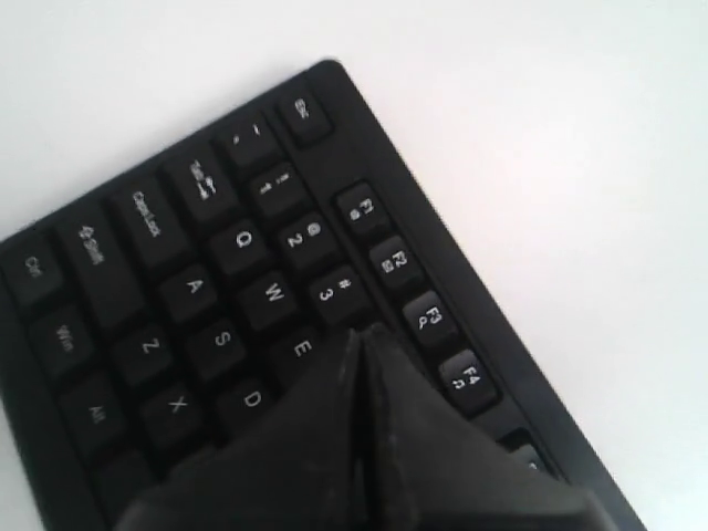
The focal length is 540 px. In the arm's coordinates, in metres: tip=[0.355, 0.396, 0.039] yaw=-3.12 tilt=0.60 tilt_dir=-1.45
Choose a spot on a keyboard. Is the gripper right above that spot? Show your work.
Keyboard: pixel (168, 303)
Going straight down, the gripper lands at: (364, 391)
Gap right in the image ≈ -0.058 m
Gap up in the image ≈ 0.023 m
Image right, in the arm's axes = (cos(yaw), sin(yaw)) = (cos(-3.12), sin(-3.12)) = (-1.000, -0.022)
Image up, in the arm's axes = (-sin(yaw), cos(yaw)) = (0.022, -1.000)
Move = gap right * image right + gap up * image up = -0.058 * (-1.000, -0.022) + 0.023 * (0.022, -1.000) = (0.059, -0.022) m
New position = tip + move = (0.355, 0.396) + (0.059, -0.022) = (0.414, 0.374) m
Distance to move = sqrt(0.059^2 + (-0.022)^2) = 0.063 m
Lined up (within 0.02 m)? 0.063 >= 0.02, so no
